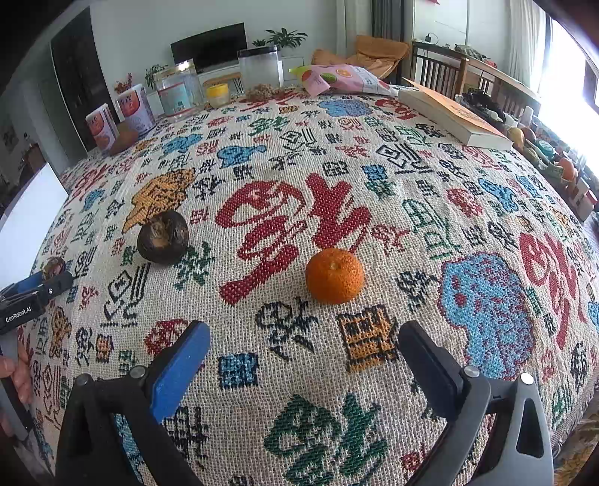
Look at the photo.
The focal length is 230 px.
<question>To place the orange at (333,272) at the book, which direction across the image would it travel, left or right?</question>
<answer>Right</answer>
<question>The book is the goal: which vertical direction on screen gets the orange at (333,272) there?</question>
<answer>Up</answer>
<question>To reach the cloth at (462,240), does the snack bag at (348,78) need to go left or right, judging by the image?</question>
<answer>Right</answer>
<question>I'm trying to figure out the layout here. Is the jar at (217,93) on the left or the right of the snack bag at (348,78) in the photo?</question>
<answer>Left</answer>
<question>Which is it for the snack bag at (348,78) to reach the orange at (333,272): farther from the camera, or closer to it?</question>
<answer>Closer</answer>
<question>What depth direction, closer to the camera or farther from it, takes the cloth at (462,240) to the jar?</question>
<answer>Farther</answer>
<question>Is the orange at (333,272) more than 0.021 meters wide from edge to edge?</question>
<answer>Yes</answer>
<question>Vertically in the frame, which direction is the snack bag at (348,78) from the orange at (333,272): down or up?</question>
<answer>Up</answer>
